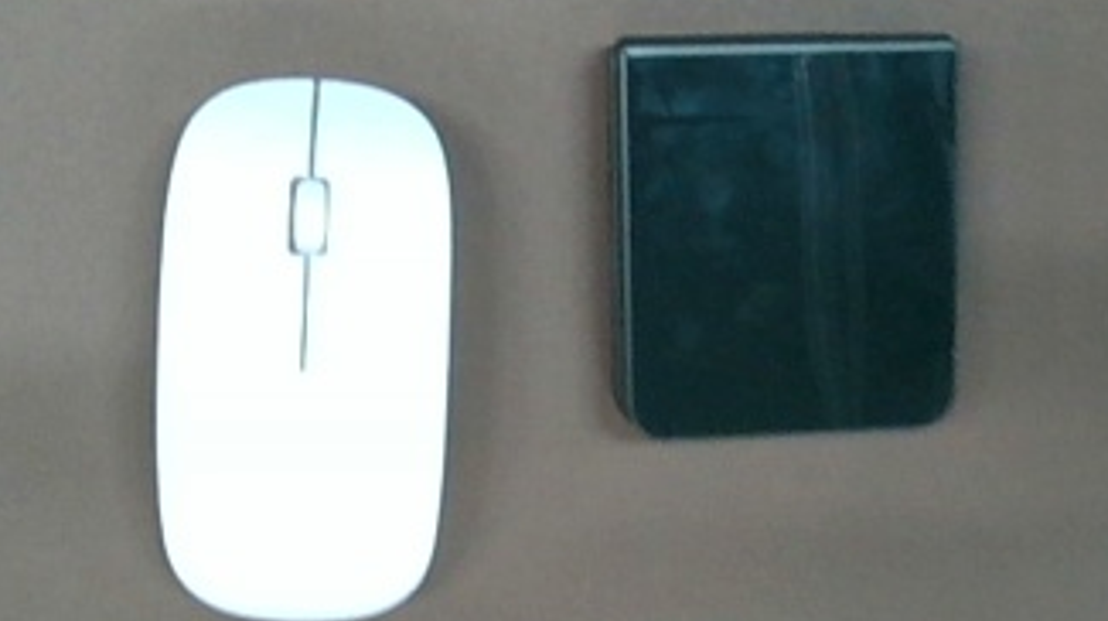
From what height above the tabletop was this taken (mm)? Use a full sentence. The camera is 282 mm above the tabletop.
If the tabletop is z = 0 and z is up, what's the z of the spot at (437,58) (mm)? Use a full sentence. Relative to the tabletop, the height of the spot at (437,58) is 0 mm.
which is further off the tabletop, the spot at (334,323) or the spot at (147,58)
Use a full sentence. The one that's higher is the spot at (334,323).
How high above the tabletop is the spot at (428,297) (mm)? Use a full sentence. Relative to the tabletop, the height of the spot at (428,297) is 24 mm.
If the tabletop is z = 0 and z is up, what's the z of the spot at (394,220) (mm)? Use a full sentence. Relative to the tabletop, the height of the spot at (394,220) is 23 mm.
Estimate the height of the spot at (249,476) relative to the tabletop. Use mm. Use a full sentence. Measured up from the tabletop, the spot at (249,476) is at 22 mm.
